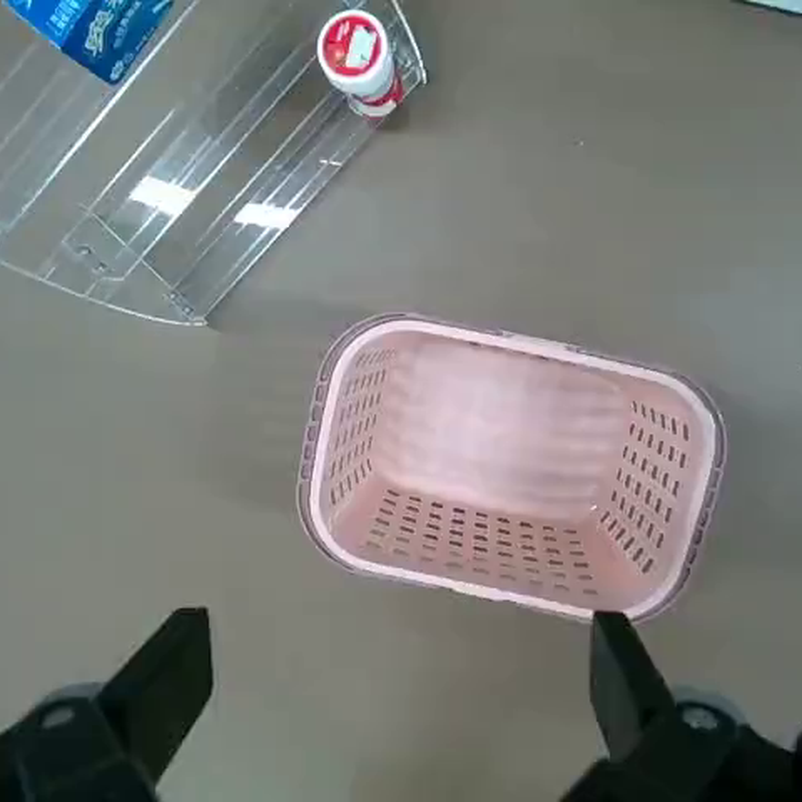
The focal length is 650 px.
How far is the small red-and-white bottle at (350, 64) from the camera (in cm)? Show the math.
Real span ≈ 5.6 cm
Edge pixels: (321, 68), (394, 59)
Apparent span = √((394 − 321)² + (68 − 59)²) = 74 px
Distance from the camera = focal length × real span ÷ apparent span = 650 × 5.6 ÷ 74 = 49.2 cm
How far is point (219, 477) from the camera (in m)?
0.667
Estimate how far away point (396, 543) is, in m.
0.534
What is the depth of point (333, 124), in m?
0.602
